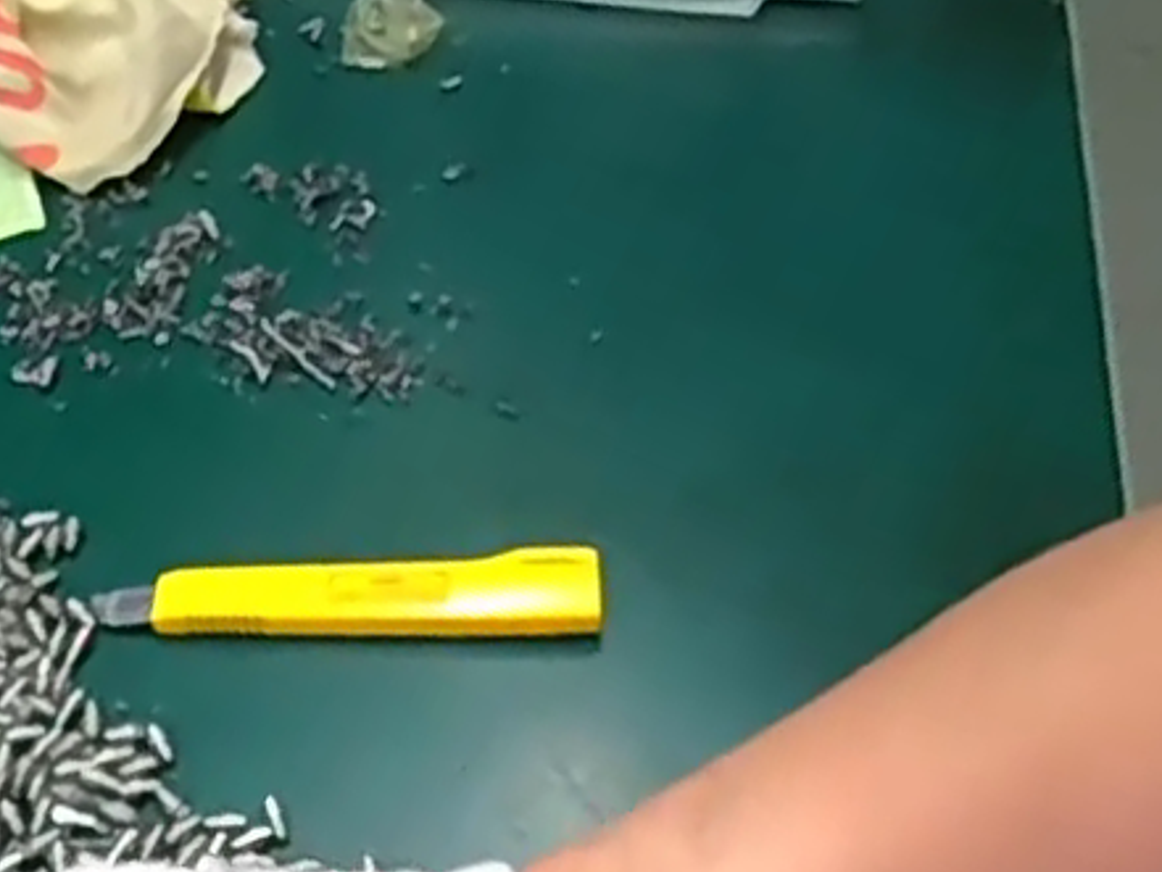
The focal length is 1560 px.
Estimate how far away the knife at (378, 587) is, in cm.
39.5
